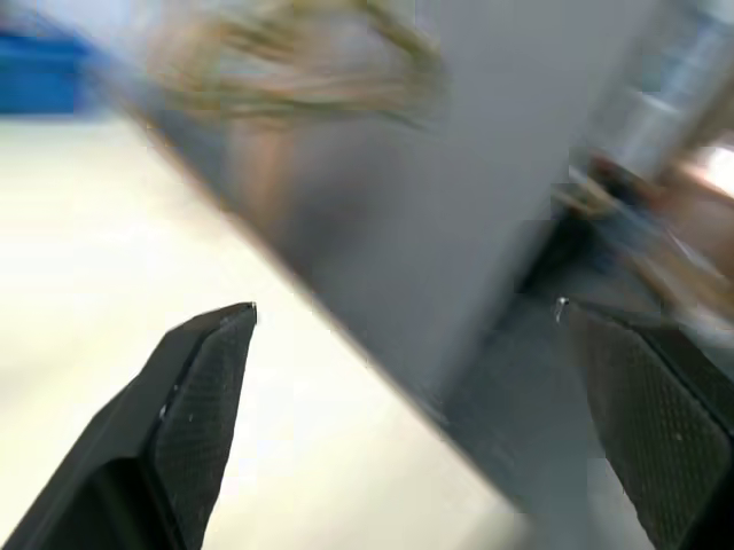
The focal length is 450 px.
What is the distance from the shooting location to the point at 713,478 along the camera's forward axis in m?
0.06

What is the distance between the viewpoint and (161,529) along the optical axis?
0.200ft

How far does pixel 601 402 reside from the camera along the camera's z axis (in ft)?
0.29

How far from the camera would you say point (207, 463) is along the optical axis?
7.3 cm

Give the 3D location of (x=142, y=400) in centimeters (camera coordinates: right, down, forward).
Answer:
(-3.1, 1.8, 6.4)

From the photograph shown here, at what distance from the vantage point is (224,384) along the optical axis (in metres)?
0.08

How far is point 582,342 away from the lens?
95 mm

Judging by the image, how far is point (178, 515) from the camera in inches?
2.51

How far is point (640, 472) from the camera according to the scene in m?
0.07

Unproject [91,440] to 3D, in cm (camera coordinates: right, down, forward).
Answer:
(-3.6, 2.2, 6.0)

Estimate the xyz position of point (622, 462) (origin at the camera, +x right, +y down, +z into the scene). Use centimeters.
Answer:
(4.7, 3.4, 8.0)

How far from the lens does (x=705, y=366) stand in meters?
0.07
